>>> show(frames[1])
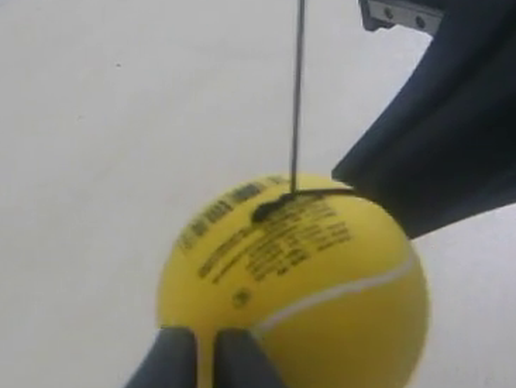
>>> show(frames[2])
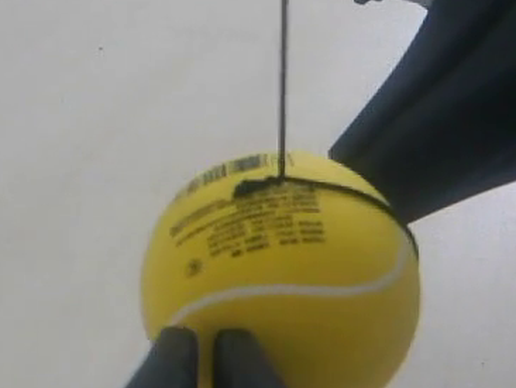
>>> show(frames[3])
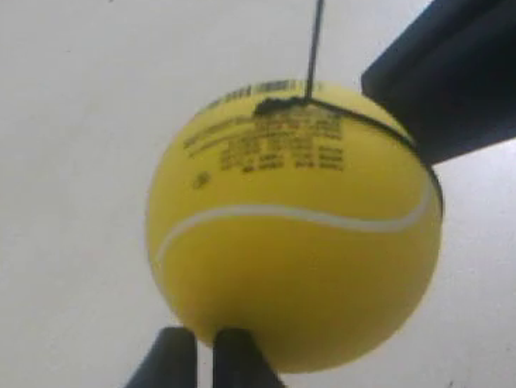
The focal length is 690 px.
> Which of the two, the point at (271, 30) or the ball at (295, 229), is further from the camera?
point at (271, 30)
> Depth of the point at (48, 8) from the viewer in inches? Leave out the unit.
19.7
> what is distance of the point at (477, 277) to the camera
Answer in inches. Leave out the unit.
11.8
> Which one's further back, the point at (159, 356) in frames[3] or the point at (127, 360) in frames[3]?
point at (127, 360) in frames[3]
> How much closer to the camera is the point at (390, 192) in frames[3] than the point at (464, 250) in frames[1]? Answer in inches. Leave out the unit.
9.4
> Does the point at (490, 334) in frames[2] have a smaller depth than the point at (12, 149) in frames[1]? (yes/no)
Yes
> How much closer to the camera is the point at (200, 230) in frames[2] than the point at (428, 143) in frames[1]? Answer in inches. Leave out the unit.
1.6
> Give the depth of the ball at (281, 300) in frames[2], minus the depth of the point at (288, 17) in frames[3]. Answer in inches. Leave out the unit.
-14.6
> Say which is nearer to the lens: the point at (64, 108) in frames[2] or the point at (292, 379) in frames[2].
point at (292, 379) in frames[2]
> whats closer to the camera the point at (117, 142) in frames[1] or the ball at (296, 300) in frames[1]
ball at (296, 300) in frames[1]
